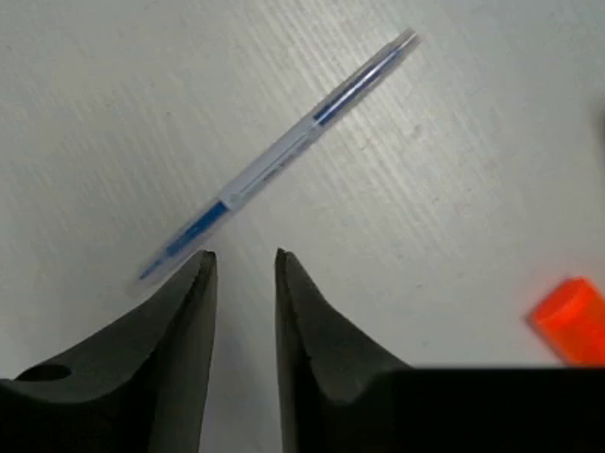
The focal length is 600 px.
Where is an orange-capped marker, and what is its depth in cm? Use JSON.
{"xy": [575, 318], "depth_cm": 22.6}
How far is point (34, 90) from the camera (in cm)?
24.3
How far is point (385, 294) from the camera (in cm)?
24.1
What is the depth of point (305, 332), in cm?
9.4
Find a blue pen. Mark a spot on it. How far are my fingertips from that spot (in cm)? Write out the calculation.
Where the fingertips would meet: at (245, 266), depth: about 14.9 cm
Blue pen: at (297, 138), depth: about 24.0 cm
Ahead = object depth - fingertip depth = 24.0 - 14.9 = 9.1 cm
Right of the fingertips: about 1.7 cm
Down from the fingertips: about -4.1 cm
Straight-line distance = sqrt(ahead^2 + right^2 + down^2) = sqrt(9.1^2 + 1.7^2 + (-4.1)^2) = 10.1 cm
